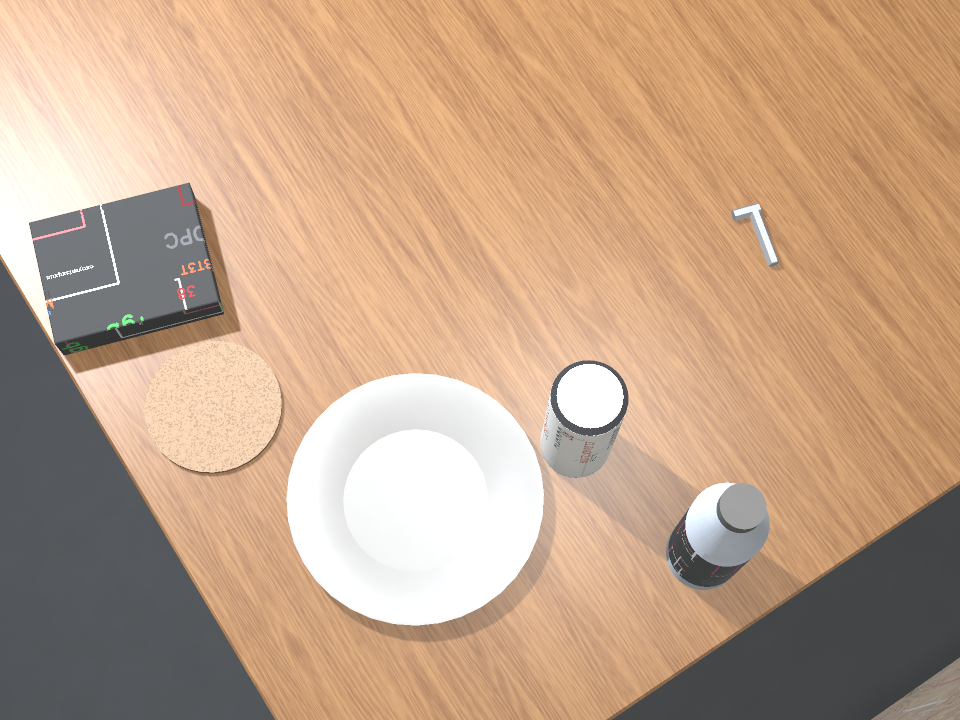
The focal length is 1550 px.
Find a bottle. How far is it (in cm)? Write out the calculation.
Location: (718, 535)
Endpoints: (690, 506), (746, 562)
Apparent size = sqrt((746 - 690)^2 + (562 - 506)^2) = 79 px
Real size: about 5.2 cm
Distance from the camera = focal length * real size / apparent size = 1550 * 5.2 / 79 = 102.0 cm
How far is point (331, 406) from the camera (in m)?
1.161
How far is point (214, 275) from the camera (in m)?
1.201
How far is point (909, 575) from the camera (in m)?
2.099
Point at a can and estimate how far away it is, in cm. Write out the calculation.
Location: (583, 418)
Endpoints: (547, 410), (619, 428)
Apparent size = sqrt((619 - 547)^2 + (428 - 410)^2) = 74 px
Real size: about 5.0 cm
Distance from the camera = focal length * real size / apparent size = 1550 * 5.0 / 74 = 104.7 cm
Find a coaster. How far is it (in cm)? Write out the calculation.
Location: (213, 407)
Endpoints: (165, 455), (261, 359)
Apparent size = sqrt((261 - 165)^2 + (455 - 359)^2) = 136 px
Real size: about 10.2 cm
Distance from the camera = focal length * real size / apparent size = 1550 * 10.2 / 136 = 116.2 cm
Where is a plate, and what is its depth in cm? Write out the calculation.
Location: (415, 499)
Endpoints: (325, 589), (504, 409)
Apparent size = sqrt((504 - 325)^2 + (589 - 409)^2) = 254 px
Real size: about 18.8 cm
Distance from the camera = focal length * real size / apparent size = 1550 * 18.8 / 254 = 114.7 cm
